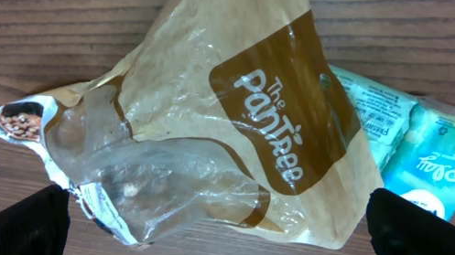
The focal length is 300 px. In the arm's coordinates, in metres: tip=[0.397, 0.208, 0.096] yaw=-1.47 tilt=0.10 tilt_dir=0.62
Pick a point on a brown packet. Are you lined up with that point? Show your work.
Brown packet: at (211, 134)
Where the gripper would land: (230, 138)
Offset right in the picture ≈ -0.009 m
Offset up in the picture ≈ 0.002 m
Picture right, in the arm's axes = (cos(yaw), sin(yaw)) = (cos(-1.47), sin(-1.47)) = (0.101, -0.995)
Picture up, in the arm's axes = (-sin(yaw), cos(yaw)) = (0.995, 0.101)
Move = offset right × picture right + offset up × picture up = -0.009 × (0.101, -0.995) + 0.002 × (0.995, 0.101) = (0.001, 0.009) m
Goal = tip + move = (0.397, 0.208) + (0.001, 0.009) = (0.398, 0.217) m
Length of the move = √(0.001² + 0.009²) = 0.009 m
Lined up (within 0.02 m)? 0.009 < 0.02, so yes
